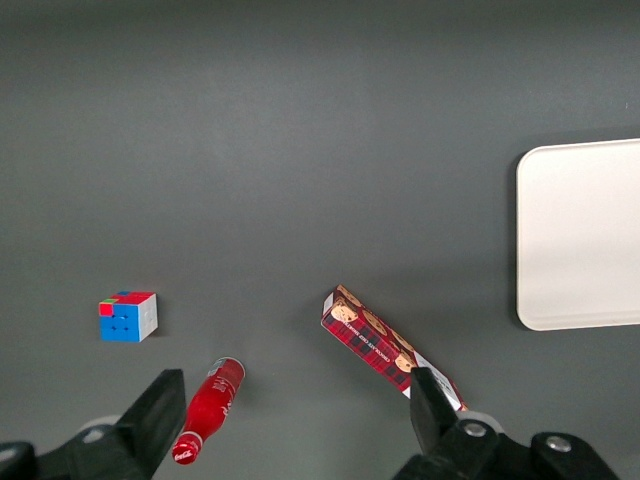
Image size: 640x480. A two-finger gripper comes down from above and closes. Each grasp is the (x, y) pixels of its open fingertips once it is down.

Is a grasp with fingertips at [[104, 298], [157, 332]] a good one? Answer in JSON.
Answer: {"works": true}

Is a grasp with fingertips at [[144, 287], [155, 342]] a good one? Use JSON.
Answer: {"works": true}

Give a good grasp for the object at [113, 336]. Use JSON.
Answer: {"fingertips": [[129, 286], [132, 343]]}

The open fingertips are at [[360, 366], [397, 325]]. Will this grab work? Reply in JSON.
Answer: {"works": true}

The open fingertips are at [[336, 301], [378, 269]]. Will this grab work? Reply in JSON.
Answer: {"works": false, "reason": "finger_hits_object"}

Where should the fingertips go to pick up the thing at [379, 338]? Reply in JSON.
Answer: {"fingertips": [[349, 361], [386, 311]]}

